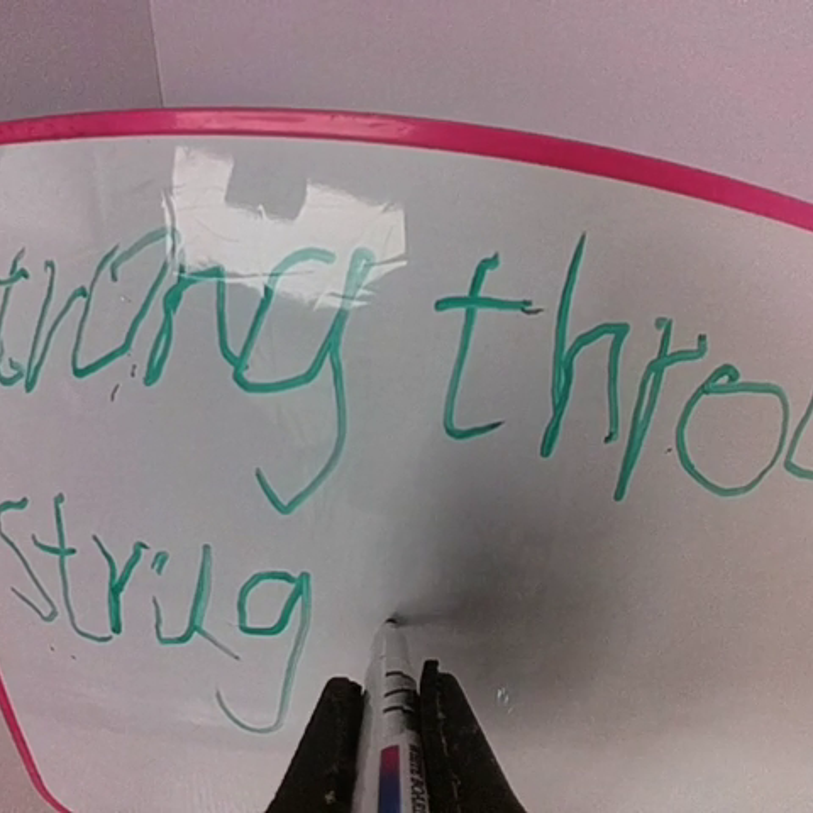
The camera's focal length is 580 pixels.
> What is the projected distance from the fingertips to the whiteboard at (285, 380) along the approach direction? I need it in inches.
2.1 inches
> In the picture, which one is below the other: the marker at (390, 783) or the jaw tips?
the marker at (390, 783)
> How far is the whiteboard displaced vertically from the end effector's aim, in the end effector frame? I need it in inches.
up: 1.5 inches
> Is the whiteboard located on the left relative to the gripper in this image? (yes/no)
yes
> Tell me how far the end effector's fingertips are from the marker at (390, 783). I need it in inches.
1.3 inches
